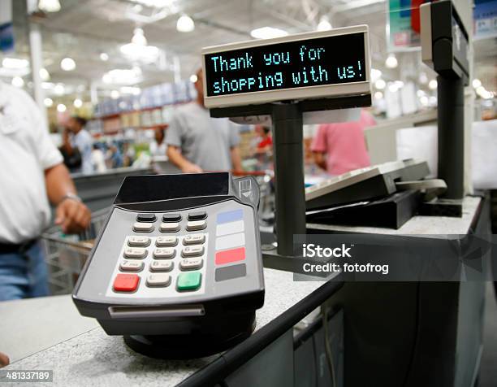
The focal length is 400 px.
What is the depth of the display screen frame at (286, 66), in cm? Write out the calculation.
Edges: (204, 76), (369, 59)
Physical size ≈ 30.2 cm
Size in pixels = sqrt((369 - 204)^2 + (76 - 59)^2) = 166 px
Distance = focal length * physical size / size in pixels = 400 * 30.2 / 166 = 72.8 cm
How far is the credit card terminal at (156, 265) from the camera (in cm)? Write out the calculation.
Edges: (73, 292), (264, 291)
Physical size ≈ 24.0 cm
Size in pixels = sqrt((264 - 73)^2 + (292 - 291)^2) = 191 px
Distance = focal length * physical size / size in pixels = 400 * 24.0 / 191 = 50.3 cm
